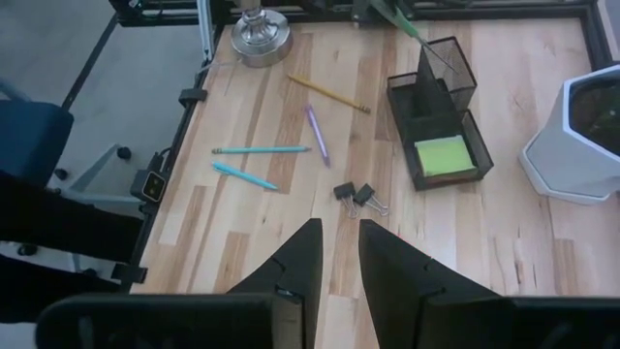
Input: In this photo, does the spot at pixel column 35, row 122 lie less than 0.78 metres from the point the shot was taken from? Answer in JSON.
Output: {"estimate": false}
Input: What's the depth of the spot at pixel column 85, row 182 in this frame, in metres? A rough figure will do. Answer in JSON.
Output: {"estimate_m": 1.56}
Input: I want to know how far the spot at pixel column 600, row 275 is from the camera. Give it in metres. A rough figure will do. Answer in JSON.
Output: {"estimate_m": 0.41}
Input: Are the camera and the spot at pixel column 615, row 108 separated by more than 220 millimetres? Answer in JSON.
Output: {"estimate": true}
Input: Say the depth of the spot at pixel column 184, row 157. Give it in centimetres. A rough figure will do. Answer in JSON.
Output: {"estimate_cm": 59}
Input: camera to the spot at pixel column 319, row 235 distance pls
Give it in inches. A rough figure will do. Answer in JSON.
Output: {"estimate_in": 4}
